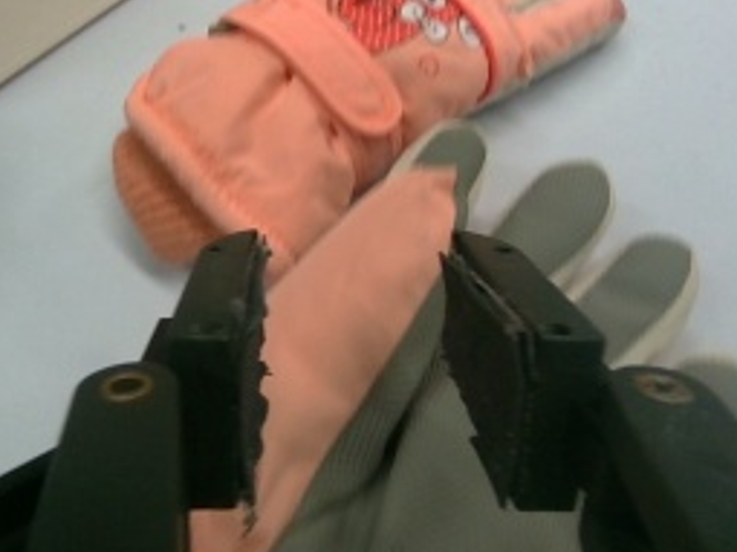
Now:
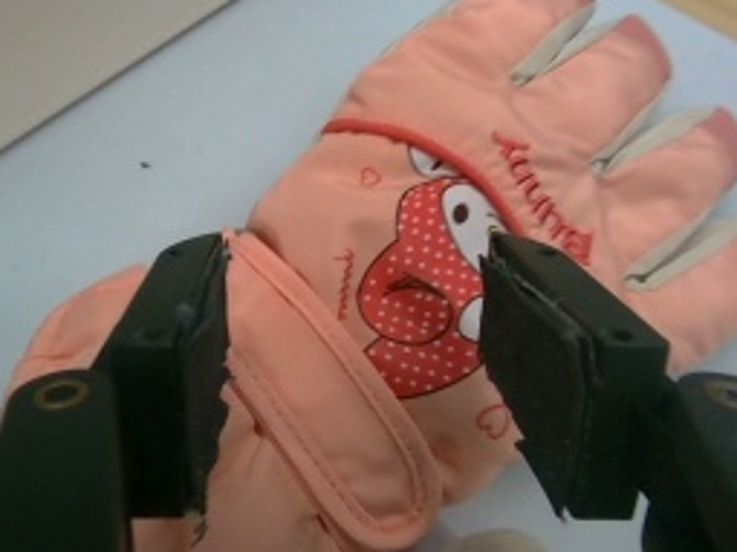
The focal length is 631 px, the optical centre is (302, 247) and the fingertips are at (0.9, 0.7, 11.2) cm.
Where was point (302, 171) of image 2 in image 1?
out of view
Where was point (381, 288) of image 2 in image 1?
[351, 0]
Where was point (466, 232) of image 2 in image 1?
out of view
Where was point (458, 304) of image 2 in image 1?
[398, 5]
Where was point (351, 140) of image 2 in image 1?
out of view
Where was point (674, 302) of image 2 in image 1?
[539, 19]
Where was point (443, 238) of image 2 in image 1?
out of view
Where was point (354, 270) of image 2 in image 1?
out of view
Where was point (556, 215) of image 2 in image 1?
out of view
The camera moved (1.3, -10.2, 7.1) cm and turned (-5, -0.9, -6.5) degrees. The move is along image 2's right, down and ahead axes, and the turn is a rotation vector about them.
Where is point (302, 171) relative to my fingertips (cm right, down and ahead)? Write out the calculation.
Same point in image 1: out of view, so can't triangulate
Depth ≈ 13.7 cm
Right of the camera = (x − centre x) × depth ÷ focal length = (302 − 302) × 13.7 ÷ 631 = 0.0 cm
Down from the camera = (y − centre y) × depth ÷ focal length = (171 − 247) × 13.7 ÷ 631 = -1.7 cm
Offset = (right, down, depth) − fingertips = (0.0, -1.7, 13.7) − (0.9, 0.7, 11.2) = (-0.9, -2.4, 2.5) cm
Would closing now pinch that exact spot? no
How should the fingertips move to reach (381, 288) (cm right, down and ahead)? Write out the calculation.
Same point in image 1: (351, 0)
Lens distortion: small
Without the rotation = (351, 0) rotated by (5, 0.9, 6.5) degrees = (395, -58)
Parallax in y = -58 − 288 = -346 px
Pixels from centre = -58 − 247 = -305 px
Depth = (focal length × move down − pixels from centre × move ahead) ÷ parallax = (631 × (-10.2) − (-305) × 7.1) ÷ (-346) = (-6436.2 − (-2165.5)) ÷ (-346) = -4270.7 ÷ (-346) = 12.3 cm
Right of the camera = (x − centre x) × depth ÷ focal length = (381 − 302) × 12.3 ÷ 631 = 1.5 cm
Down from the camera = (y − centre y) × depth ÷ focal length = (288 − 247) × 12.3 ÷ 631 = 0.8 cm
Offset = (right, down, depth) − fingertips = (1.5, 0.8, 12.3) − (0.9, 0.7, 11.2) = (0.6, 0.1, 1.1) cm
Would closing now pinch that exact spot? maybe
